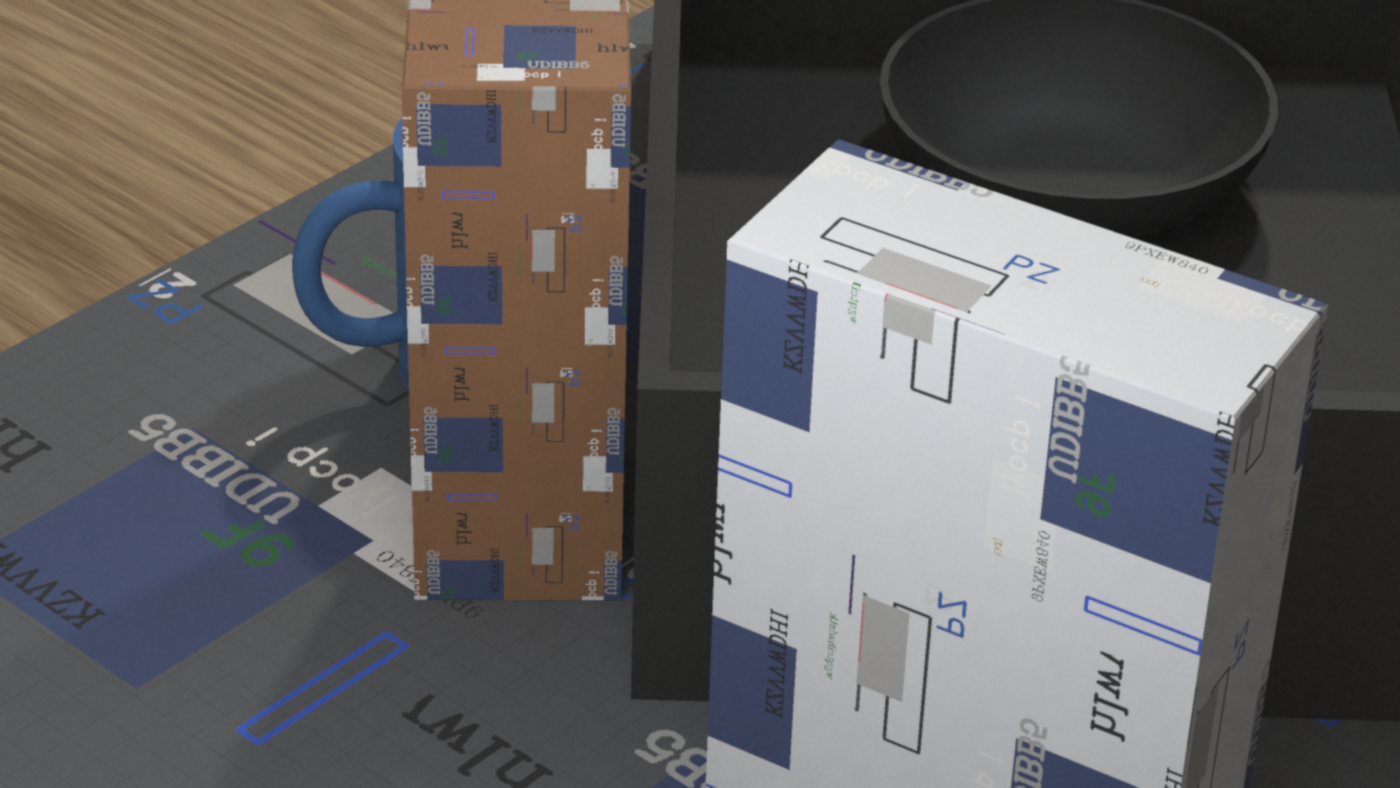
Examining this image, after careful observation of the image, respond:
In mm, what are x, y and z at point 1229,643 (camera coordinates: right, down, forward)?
(139, 66, 925)

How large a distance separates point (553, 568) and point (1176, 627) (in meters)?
0.279

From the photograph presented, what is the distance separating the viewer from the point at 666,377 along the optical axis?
3.374 ft

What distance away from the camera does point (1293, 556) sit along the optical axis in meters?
1.058

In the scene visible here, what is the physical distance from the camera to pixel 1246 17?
1.396 m

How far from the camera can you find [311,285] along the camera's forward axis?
3.890ft

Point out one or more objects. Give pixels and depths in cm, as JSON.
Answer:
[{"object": "box", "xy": [517, 295], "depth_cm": 106.0}]

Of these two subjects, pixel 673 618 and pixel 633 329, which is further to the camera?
pixel 633 329

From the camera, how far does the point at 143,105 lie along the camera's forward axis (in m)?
2.531

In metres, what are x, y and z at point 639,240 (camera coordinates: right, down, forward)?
(-0.022, -0.057, 1.301)

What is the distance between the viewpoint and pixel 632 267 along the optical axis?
128.7cm

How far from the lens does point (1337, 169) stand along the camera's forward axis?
1349mm

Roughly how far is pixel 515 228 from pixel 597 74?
0.055 metres

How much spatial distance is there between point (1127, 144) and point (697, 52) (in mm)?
179

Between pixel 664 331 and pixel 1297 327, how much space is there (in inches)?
8.89

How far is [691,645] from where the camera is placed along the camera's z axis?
3.547 ft

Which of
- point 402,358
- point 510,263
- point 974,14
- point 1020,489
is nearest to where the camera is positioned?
point 1020,489

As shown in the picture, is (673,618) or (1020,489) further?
(673,618)
